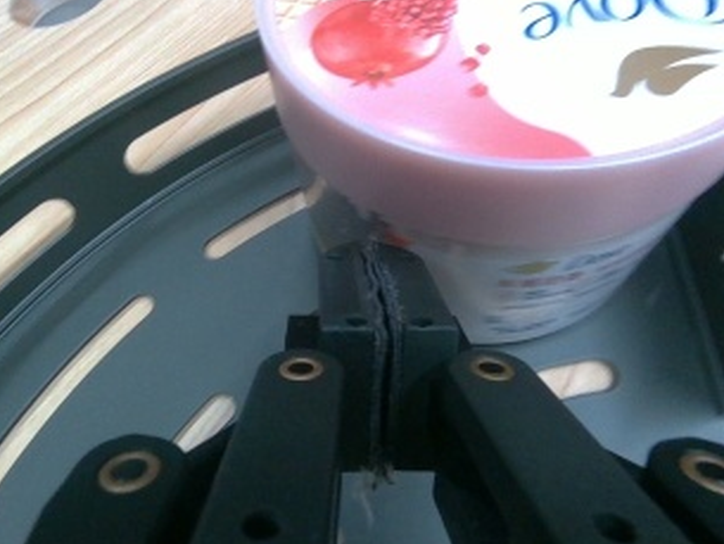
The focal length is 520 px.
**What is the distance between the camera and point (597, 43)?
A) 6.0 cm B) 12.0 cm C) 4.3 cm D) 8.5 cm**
D)

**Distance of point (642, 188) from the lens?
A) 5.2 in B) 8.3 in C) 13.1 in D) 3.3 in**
D)

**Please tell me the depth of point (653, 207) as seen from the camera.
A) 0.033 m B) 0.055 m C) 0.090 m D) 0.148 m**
C)

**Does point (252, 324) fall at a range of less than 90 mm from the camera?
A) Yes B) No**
B)

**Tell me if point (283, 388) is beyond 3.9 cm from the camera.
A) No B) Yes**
B)

